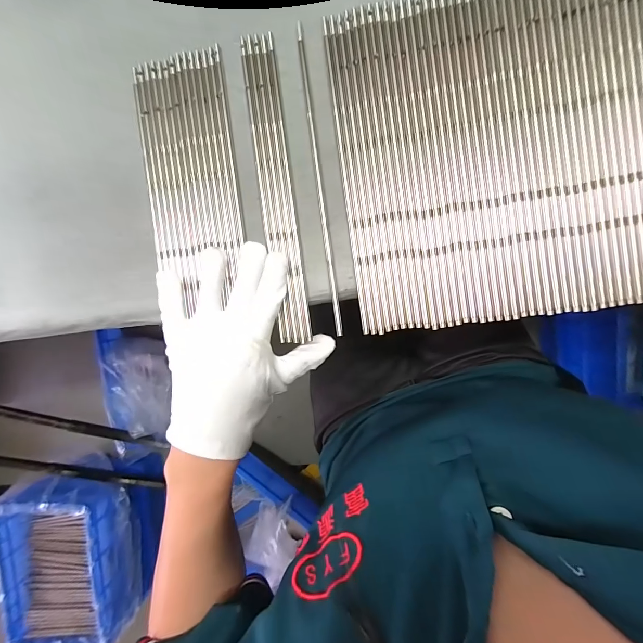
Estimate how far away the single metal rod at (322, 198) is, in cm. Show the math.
Opposite edges: (298, 23), (340, 336)
True size ~ 26.0 cm
Apparent size = sqrt((340 - 298)**2 + (336 - 23)**2) = 316 px
Focal length ~ 330 px
Distance = focal length * true size / apparent size = 330 * 26.0 / 316 = 27.2 cm
